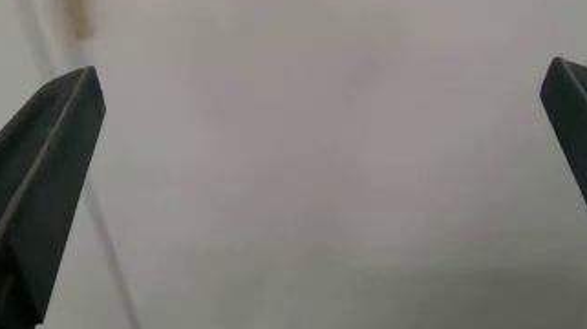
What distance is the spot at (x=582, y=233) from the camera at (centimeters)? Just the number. 40.7
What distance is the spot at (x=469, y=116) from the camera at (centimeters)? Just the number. 32.6
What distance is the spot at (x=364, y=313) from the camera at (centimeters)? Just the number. 48.9
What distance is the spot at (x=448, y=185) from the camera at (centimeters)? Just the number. 37.0
